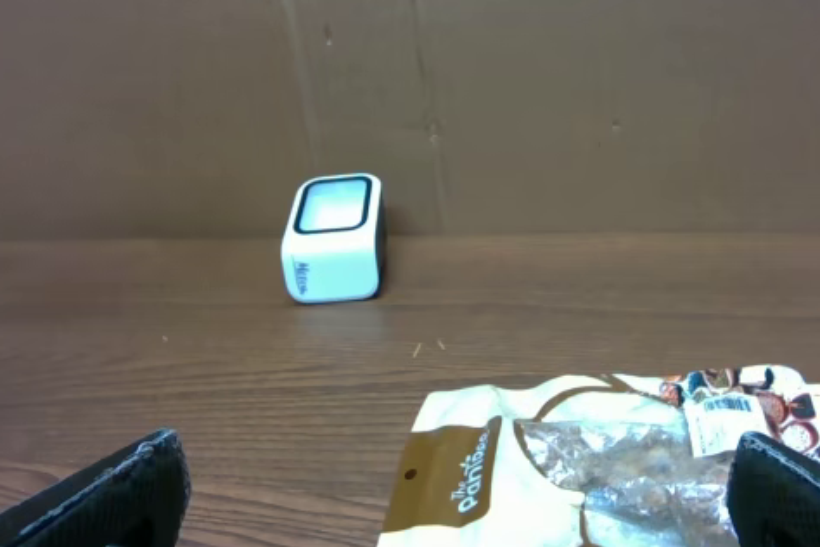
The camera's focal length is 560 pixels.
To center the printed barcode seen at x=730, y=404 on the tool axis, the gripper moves 149 millimeters to the right and 128 millimeters down.
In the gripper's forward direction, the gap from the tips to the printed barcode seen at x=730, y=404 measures 173 millimeters.
